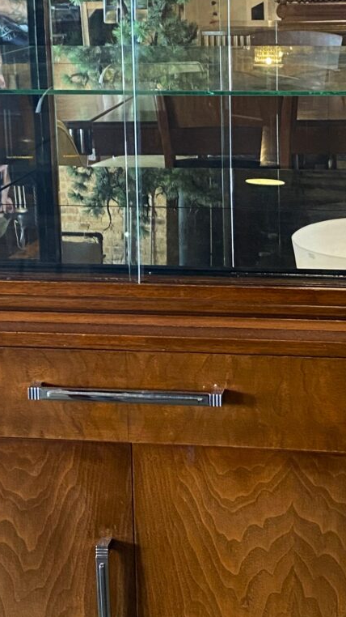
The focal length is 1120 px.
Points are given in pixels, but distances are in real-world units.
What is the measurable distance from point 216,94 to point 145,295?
335mm

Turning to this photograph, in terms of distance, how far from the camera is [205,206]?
1806mm

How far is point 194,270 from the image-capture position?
174 cm

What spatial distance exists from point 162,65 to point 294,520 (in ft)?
2.37

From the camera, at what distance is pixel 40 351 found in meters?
1.69

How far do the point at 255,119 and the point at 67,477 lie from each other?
63cm

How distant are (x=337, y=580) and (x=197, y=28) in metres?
0.87

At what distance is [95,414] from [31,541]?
25 cm

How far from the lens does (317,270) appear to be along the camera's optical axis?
1.69 m

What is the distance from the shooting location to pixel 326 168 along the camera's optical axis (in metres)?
1.73

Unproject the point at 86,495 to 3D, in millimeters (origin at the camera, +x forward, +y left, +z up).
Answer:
(1759, 134, -288)

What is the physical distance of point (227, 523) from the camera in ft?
5.66

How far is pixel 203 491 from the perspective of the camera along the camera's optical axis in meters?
1.72

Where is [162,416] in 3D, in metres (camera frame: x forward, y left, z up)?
(1.68, 0.02, -0.16)

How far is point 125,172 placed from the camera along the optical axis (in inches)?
70.6

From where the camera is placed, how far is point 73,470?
1750mm

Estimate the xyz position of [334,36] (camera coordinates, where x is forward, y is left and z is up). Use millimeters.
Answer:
(1647, -240, 404)

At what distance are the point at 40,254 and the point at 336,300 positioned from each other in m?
0.48
